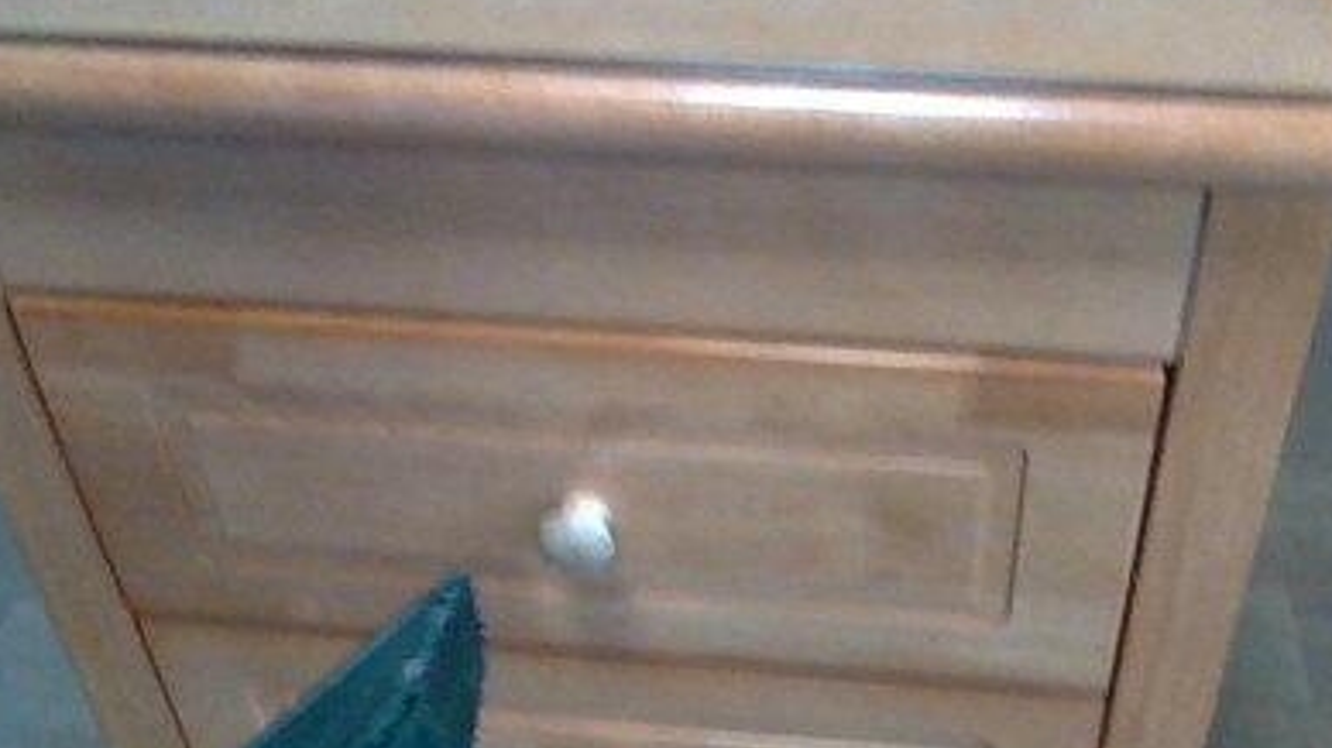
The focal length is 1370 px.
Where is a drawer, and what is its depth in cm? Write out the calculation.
Location: (818, 506)
Edge pixels: (70, 460), (1136, 529)
Apparent span = √((1136 - 70)² + (529 - 460)²) = 1068 px
Real span ≈ 37.1 cm
Distance = focal length × real span / apparent span = 1370 × 37.1 / 1068 = 47.6 cm
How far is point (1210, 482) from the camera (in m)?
0.437
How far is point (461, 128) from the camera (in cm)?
37.9
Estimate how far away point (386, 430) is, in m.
0.459
